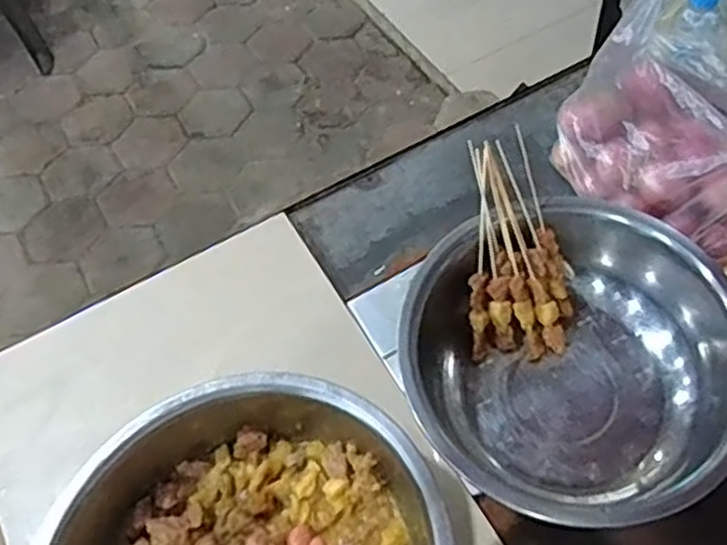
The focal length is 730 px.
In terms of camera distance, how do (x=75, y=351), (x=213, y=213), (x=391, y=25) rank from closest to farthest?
(x=75, y=351) → (x=213, y=213) → (x=391, y=25)

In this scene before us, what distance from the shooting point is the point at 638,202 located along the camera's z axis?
761 millimetres

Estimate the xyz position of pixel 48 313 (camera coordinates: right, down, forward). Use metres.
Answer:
(-0.783, 0.092, 1.938)

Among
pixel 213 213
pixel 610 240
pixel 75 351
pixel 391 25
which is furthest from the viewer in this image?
pixel 391 25

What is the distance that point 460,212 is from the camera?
856 millimetres

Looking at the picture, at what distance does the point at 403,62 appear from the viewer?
2249mm

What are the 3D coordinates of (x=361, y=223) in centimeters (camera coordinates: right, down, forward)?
(-0.2, -5.8, 85.3)

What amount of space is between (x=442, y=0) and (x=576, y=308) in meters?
1.767

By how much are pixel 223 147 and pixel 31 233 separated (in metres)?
0.552

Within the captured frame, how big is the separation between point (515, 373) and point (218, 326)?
0.317 metres

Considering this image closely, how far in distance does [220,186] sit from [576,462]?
1564mm

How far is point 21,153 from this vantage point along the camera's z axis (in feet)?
7.312

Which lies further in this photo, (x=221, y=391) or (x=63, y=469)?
(x=63, y=469)

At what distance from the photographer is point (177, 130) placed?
2196mm

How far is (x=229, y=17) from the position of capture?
243.7 centimetres

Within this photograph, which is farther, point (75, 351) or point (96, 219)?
point (96, 219)

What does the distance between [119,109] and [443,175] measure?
1.674 m

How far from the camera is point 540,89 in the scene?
931 mm

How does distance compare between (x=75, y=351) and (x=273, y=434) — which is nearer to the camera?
(x=273, y=434)

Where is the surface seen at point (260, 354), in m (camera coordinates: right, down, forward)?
(-0.105, 0.083, 0.794)

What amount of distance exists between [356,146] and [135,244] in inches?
25.37

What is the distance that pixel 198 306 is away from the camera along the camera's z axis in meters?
0.816

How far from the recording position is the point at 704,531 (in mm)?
659
